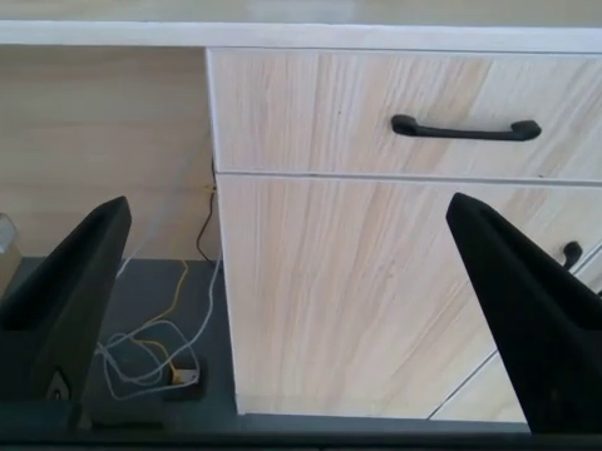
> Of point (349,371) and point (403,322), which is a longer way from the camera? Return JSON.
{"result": "point (349,371)"}
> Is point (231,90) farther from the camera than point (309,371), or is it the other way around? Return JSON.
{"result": "point (309,371)"}
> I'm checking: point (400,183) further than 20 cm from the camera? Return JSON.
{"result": true}
